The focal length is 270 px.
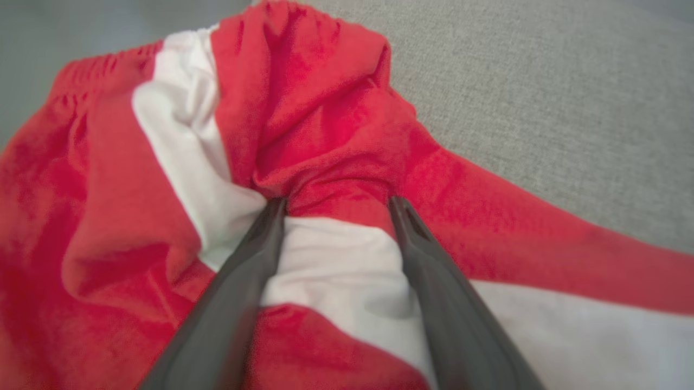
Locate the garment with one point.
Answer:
[325,108]

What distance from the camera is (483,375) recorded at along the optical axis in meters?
0.051
